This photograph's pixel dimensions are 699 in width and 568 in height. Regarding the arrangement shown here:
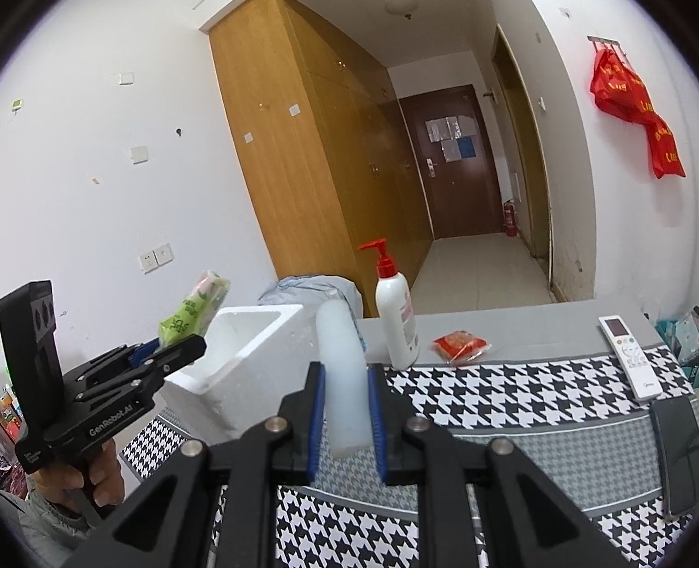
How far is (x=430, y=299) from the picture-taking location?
225.5 cm

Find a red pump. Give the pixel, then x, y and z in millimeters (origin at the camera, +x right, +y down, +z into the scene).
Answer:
(396, 317), at (65, 46, 388)

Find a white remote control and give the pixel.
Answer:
(629,358)

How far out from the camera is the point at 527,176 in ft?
6.82

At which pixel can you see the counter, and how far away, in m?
[551, 450], 0.201 m

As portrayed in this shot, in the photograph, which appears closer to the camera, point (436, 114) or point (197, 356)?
point (197, 356)

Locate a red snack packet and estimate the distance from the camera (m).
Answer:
(460, 346), 0.392 m

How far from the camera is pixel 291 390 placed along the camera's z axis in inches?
12.11

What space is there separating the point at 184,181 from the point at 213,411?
4.614ft

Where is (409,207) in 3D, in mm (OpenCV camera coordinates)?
(628, -797, 2809)

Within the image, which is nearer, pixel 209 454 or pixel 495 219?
pixel 209 454

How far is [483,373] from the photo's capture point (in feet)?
1.16

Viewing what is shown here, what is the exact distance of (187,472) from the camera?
5.0 centimetres

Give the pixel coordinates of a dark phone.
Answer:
(680,454)

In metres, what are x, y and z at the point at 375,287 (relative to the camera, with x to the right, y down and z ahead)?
(0.162, 0.024, 1.773)

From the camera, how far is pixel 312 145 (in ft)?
4.48

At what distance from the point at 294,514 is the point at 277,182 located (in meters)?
1.61

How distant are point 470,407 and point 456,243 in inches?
134.76

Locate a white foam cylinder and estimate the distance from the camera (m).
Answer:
(343, 376), 0.116 m

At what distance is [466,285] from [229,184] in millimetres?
1996

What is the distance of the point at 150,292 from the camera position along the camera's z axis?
104.1 cm

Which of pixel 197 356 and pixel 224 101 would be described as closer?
pixel 197 356

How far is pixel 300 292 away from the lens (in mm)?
1579
